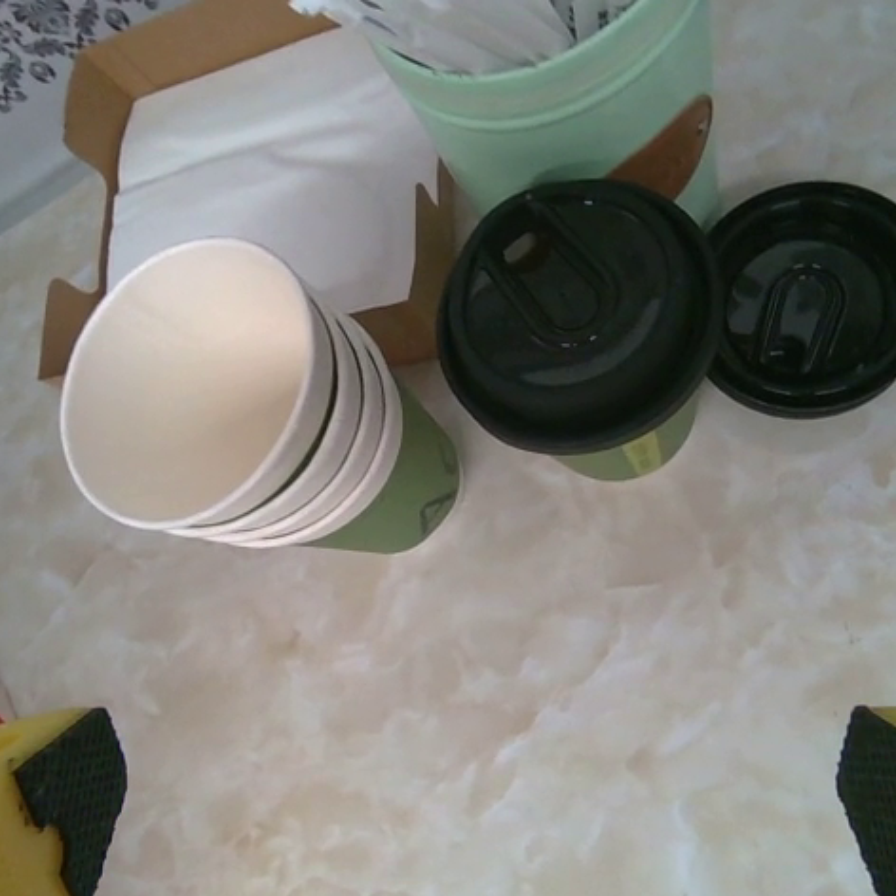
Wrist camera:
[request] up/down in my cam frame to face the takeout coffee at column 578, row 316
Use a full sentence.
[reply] In my own camera frame, to point at the takeout coffee at column 578, row 316 I have to go up.
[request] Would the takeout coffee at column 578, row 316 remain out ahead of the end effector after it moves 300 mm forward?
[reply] No
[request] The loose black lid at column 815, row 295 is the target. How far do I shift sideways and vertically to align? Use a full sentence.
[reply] Pointing the fingers straight at the loose black lid at column 815, row 295 calls for a shift of 134 mm right and 4 mm up.
